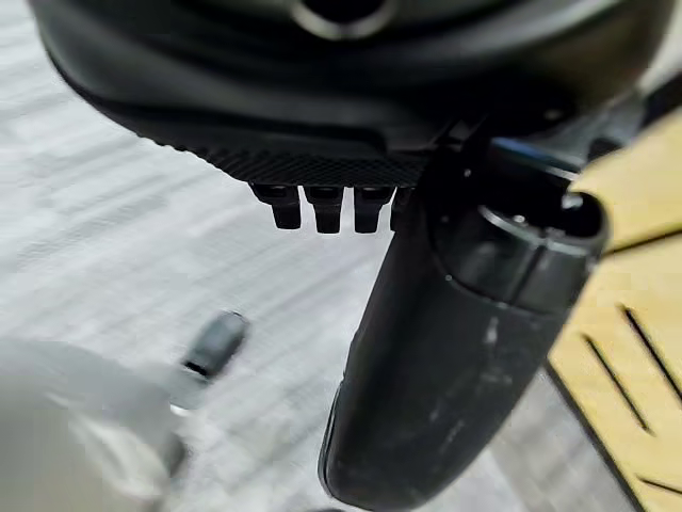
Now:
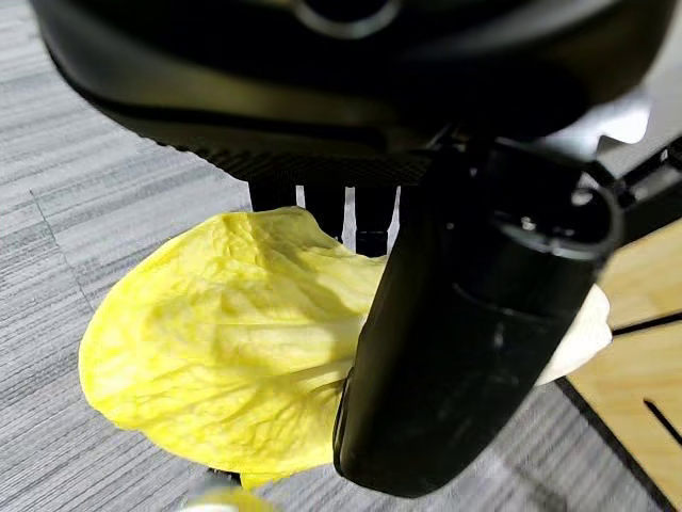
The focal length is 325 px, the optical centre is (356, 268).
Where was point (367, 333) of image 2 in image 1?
on the gripper
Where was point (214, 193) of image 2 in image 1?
hidden
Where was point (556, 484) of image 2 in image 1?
hidden
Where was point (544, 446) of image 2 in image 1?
hidden
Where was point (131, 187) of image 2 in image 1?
hidden
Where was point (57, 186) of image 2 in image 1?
[22, 76]
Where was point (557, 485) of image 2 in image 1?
hidden
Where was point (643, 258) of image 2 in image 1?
hidden
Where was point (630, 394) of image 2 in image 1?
[565, 336]
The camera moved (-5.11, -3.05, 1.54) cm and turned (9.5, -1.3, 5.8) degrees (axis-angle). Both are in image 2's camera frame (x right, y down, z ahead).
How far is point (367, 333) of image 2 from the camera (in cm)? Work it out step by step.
Match in image 1: it moves with the camera, so can't triangulate
Depth by eye ≈ 7.8 cm
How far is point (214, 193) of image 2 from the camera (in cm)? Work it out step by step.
Match in image 1: hidden, so can't triangulate
Depth by eye ≈ 74.6 cm
